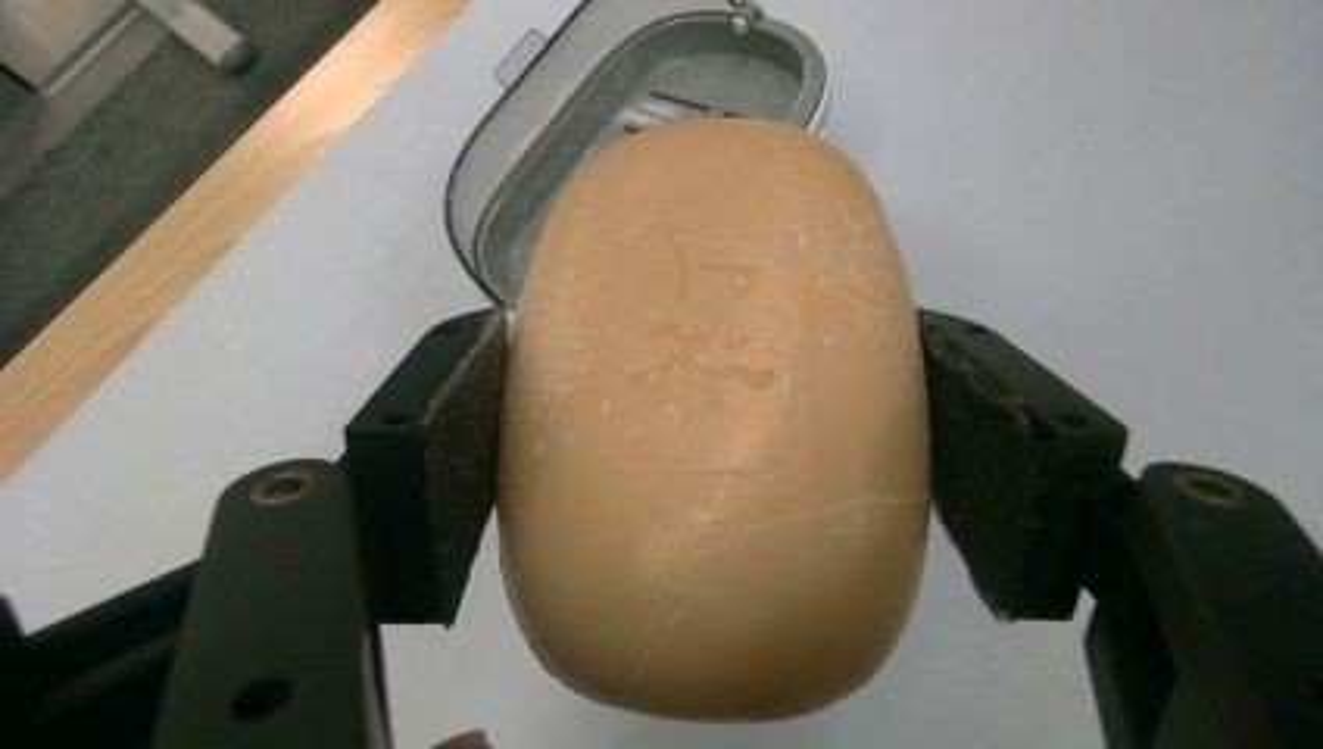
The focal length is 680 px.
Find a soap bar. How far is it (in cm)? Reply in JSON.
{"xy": [712, 472], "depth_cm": 8.0}
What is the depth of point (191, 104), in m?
1.12
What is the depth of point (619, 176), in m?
0.10
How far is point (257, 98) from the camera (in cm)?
110.5
